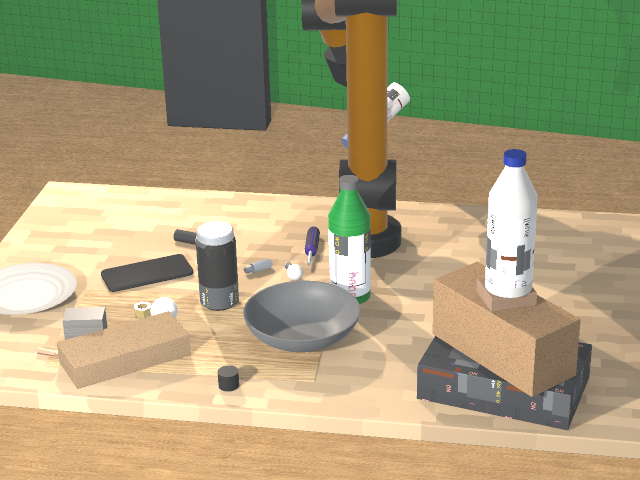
[request] How far does the plug at (258, 266) lie from the point of view of this shot?
A) 4.84 m B) 1.06 m C) 2.27 m
[reply] C
[request] Of the bottle at (511, 229) and the ball at (164, 306), is the latter farther from the camera?
A) No B) Yes
[reply] B
[request] Next, the distance between the box at (508, 335) and the plug at (258, 266).
A) 0.57 m B) 2.09 m C) 1.09 m D) 4.02 m
[reply] A
[request] Hey, which is nearer the camera, the point at (381, 242) or the box at (508, 335)?
A) the box at (508, 335) B) the point at (381, 242)
[reply] A
[request] Of the point at (79, 158) and the point at (385, 55), is the latter farther from the camera?
A) No B) Yes
[reply] A
[request] what is distance of the point at (318, 347) to the camera
A) 2.01 m B) 1.40 m
[reply] A
[request] Is the point at (557, 342) at less than 0.9 m from the camera?
A) No B) Yes
[reply] A
[request] What's the 3D distance the point at (381, 242) to the ball at (164, 306)?
A) 0.19 m B) 0.28 m C) 0.60 m D) 0.41 m
[reply] D
